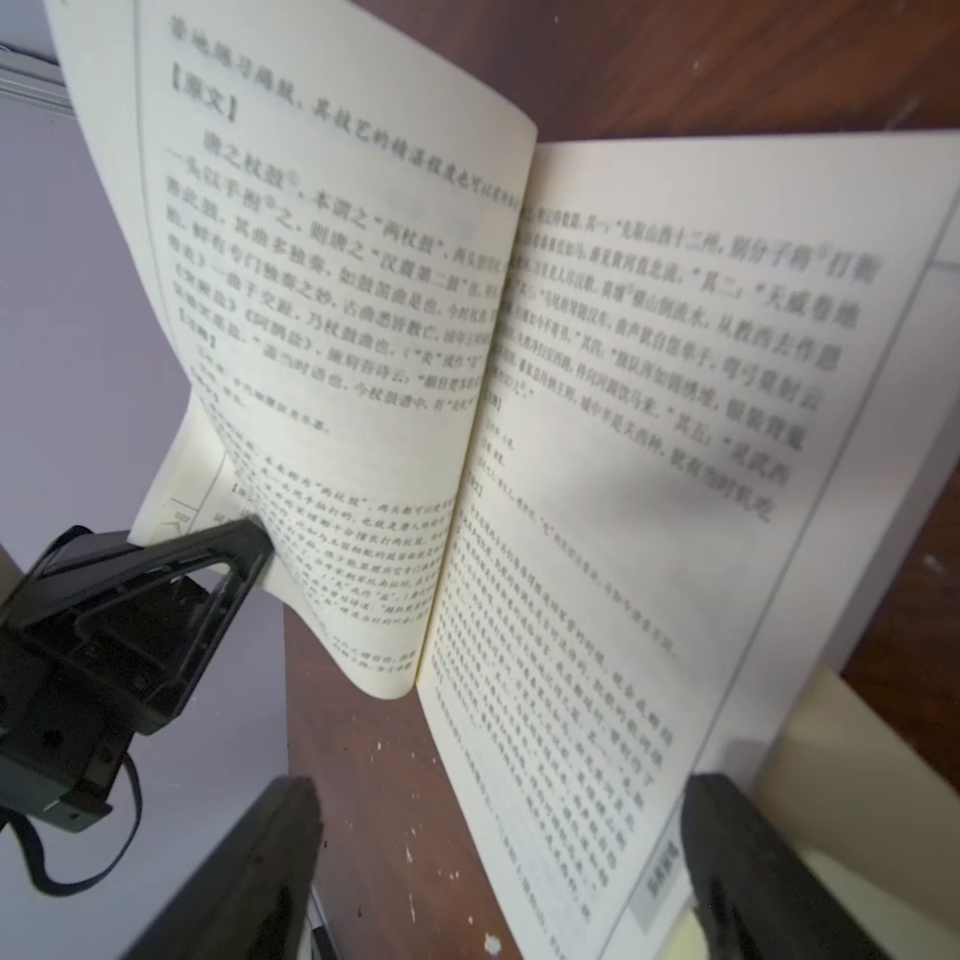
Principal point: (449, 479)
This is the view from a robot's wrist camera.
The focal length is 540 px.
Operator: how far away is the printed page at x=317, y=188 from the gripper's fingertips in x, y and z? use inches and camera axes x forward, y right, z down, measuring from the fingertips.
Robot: (0.6, -1.3, -4.2)
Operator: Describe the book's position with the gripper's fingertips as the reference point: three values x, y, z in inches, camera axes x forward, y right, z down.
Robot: (1.3, 1.1, -2.8)
